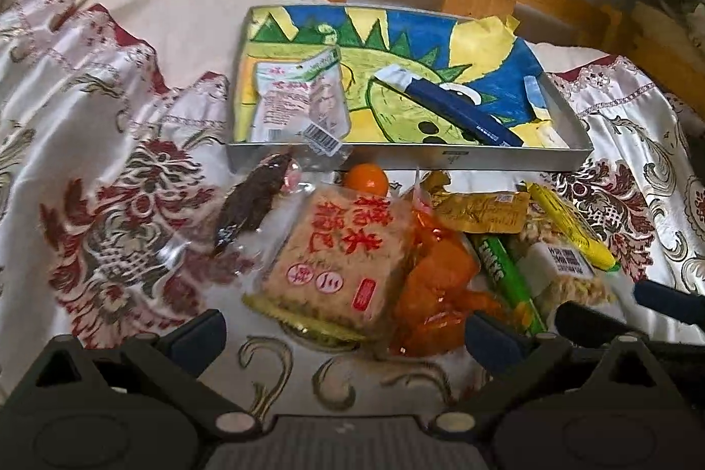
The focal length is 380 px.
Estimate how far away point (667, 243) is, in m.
0.289
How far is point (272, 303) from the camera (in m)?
0.206
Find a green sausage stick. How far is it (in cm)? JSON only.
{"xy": [505, 276], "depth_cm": 21.9}
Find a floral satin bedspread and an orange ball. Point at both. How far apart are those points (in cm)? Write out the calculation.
Floral satin bedspread: pixel (74, 164), depth ≈ 22.0 cm
Orange ball: pixel (367, 178), depth ≈ 27.8 cm
Gap across the image ≈ 21.4 cm
Depth gap = 27.8 − 22.0 = 5.8 cm
Straight-line distance = √(gap across the image² + depth gap²) = √(21.4² + 5.8²) = 22.2 cm
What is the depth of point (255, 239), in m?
0.238
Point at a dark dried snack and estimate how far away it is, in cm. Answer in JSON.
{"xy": [248, 201], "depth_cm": 23.4}
